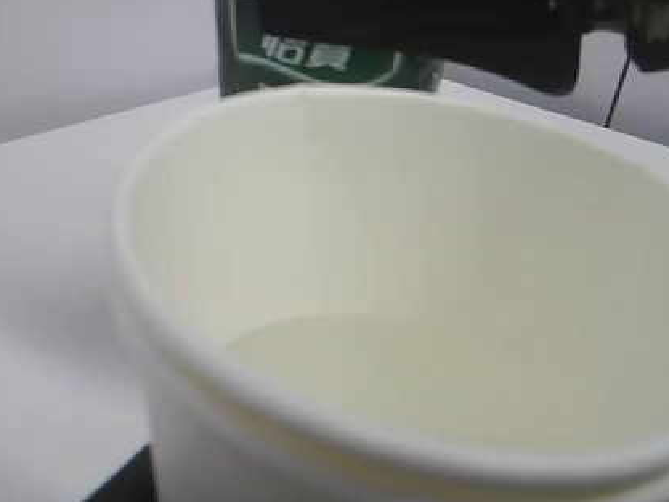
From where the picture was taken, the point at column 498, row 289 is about 12 centimeters away.
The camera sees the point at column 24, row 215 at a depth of 36 centimeters.
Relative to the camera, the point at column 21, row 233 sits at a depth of 35 centimeters.
